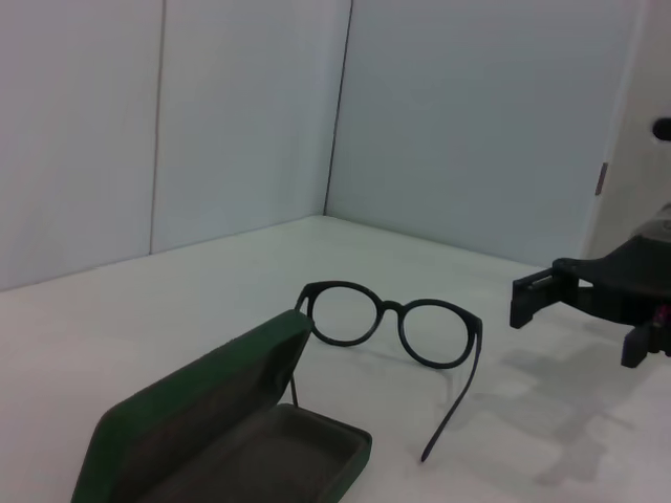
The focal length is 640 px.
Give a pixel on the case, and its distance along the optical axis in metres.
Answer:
(225,441), 0.343 metres

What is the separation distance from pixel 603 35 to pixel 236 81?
17.82 inches

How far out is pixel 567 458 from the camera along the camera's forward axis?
0.41 meters

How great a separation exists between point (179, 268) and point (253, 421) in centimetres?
32.8

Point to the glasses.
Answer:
[392,307]

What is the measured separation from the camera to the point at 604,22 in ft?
2.59

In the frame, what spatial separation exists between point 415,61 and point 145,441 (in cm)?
76.2

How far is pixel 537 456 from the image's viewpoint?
0.41 meters

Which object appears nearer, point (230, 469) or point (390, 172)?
point (230, 469)

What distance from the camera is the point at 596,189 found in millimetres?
833

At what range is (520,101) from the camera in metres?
0.85

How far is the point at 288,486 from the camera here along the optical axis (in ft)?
1.10

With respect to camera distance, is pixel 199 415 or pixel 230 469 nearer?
pixel 199 415

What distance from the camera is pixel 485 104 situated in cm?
87.0

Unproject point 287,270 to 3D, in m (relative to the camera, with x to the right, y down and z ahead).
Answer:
(-0.045, 0.019, 0.709)

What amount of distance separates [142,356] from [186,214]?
0.914ft

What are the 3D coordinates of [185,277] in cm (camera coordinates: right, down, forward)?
(-14.5, 2.3, 64.4)

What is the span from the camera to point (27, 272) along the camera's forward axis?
0.56m

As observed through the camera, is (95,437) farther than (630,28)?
No
